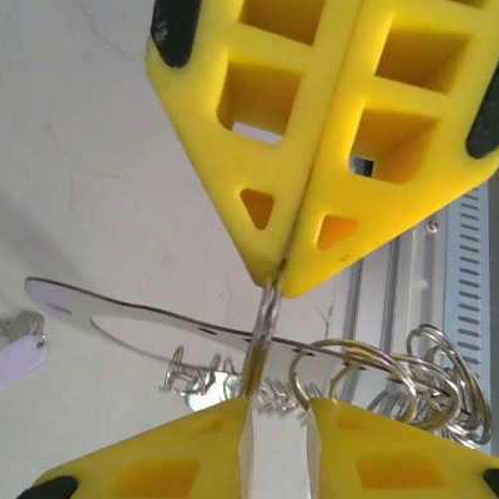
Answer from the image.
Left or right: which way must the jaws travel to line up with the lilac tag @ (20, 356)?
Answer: Looks like left.
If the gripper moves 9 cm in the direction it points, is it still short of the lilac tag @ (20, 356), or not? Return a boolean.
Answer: true
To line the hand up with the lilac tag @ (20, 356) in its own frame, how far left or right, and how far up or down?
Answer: Move 17.0 cm to the left and 13.7 cm down.
